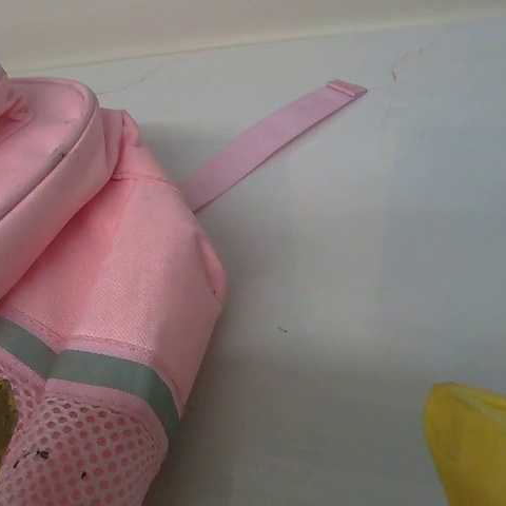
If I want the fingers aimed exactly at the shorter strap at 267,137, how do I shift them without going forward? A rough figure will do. To face the shorter strap at 267,137 head-on, the hand should translate 3 cm right and 2 cm up.
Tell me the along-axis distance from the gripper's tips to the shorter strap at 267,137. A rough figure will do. The approach-axis offset between the TCP and the shorter strap at 267,137 is 21 cm.
